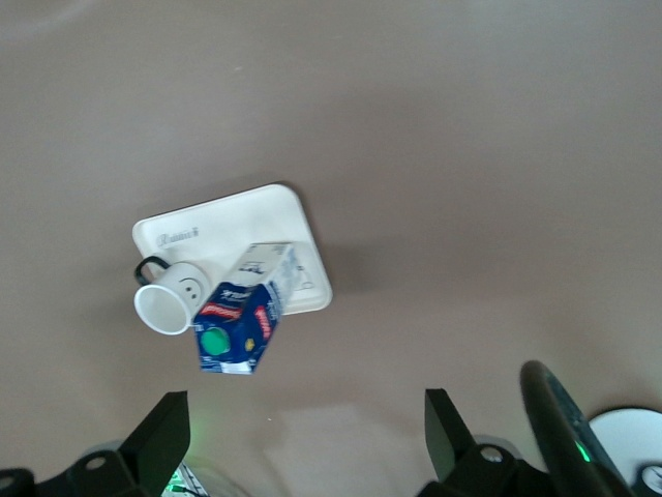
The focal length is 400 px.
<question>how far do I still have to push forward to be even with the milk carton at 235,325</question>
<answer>Approx. 30 cm.</answer>
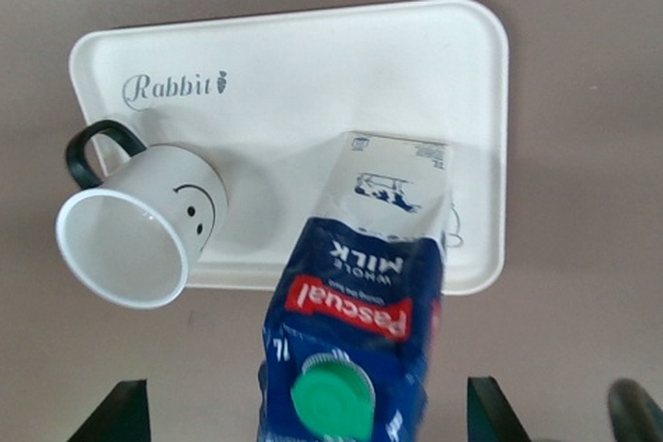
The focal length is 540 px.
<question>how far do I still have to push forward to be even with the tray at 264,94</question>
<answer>Approx. 23 cm.</answer>
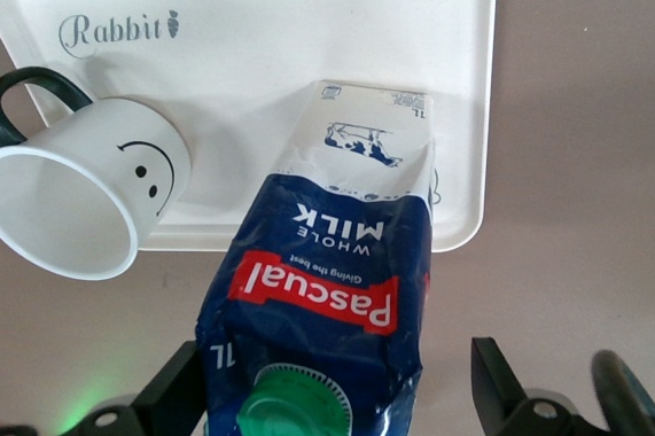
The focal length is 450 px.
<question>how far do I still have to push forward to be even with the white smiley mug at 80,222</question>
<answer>Approx. 13 cm.</answer>
